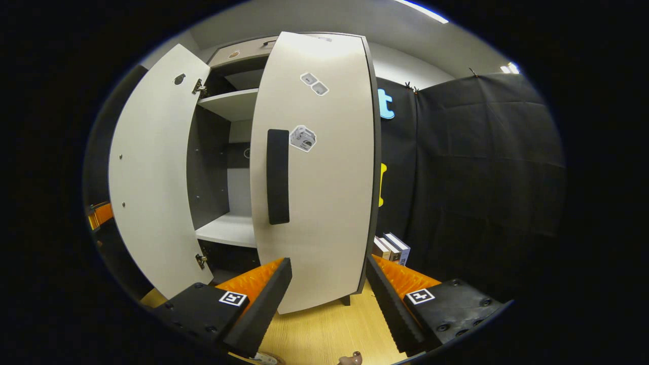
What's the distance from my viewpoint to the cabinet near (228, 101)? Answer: 34.7 centimetres
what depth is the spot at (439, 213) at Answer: 82.2 centimetres
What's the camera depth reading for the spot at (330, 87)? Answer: 23.8 centimetres
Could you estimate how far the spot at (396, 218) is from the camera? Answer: 102.5 centimetres
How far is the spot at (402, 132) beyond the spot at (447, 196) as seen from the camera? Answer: 15.9 centimetres
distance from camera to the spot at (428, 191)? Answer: 91.5 centimetres
